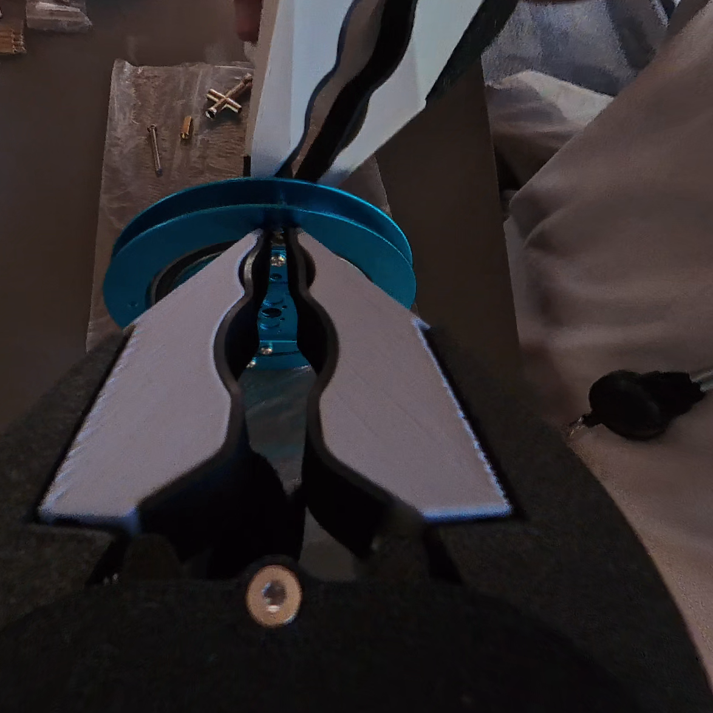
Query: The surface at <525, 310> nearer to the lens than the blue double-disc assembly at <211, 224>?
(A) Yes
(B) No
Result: (B) No
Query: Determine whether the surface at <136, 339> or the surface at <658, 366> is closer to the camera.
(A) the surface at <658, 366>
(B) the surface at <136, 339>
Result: (B) the surface at <136, 339>
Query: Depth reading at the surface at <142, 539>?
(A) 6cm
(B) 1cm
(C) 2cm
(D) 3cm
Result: (A) 6cm
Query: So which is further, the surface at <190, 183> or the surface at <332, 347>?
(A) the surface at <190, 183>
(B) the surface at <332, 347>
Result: (A) the surface at <190, 183>
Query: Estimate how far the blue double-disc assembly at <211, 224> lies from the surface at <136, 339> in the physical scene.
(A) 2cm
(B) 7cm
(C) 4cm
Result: (B) 7cm
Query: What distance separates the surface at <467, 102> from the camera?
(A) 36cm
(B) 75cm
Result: (A) 36cm
